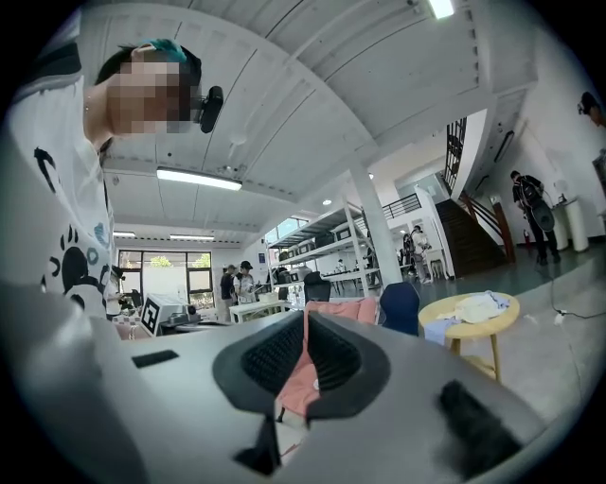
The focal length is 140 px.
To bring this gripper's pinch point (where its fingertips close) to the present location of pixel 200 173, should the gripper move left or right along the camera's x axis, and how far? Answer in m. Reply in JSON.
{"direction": "left", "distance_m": 1.367}

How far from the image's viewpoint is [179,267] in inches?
159.64

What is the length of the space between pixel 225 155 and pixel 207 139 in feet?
1.170

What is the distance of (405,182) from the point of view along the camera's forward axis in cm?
697.9

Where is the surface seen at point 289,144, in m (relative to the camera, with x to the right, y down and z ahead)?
(-0.236, -1.377, 1.784)

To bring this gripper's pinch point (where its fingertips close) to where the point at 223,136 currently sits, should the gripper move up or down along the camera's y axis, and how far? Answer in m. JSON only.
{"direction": "up", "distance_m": 1.369}

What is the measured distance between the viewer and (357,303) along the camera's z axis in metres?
1.016

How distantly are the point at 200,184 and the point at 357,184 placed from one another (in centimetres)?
265.2

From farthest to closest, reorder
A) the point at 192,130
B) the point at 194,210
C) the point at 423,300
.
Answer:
the point at 194,210, the point at 423,300, the point at 192,130

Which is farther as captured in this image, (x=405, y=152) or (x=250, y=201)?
(x=405, y=152)

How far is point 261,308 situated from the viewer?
2037 mm

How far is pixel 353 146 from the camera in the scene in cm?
196.7

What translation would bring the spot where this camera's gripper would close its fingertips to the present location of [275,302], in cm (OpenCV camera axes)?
(-51.5, 97.8, 217.1)

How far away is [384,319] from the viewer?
1407mm

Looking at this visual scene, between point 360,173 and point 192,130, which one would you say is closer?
point 192,130

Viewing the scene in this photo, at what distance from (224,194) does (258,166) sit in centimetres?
98.2

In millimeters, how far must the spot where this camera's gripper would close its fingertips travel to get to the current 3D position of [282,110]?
1950

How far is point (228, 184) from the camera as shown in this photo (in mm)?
1826

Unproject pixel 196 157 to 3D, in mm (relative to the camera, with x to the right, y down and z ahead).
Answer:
(-1544, -1187, 1547)

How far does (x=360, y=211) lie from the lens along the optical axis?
6.619 feet

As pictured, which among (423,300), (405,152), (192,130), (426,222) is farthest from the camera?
(405,152)

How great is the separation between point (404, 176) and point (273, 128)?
787.1 centimetres

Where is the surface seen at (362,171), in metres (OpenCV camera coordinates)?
(0.864, -1.074, 1.984)

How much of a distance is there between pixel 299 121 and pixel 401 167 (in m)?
7.428

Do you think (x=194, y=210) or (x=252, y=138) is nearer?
(x=252, y=138)

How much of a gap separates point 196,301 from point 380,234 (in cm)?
601.1

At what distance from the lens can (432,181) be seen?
245.26 inches
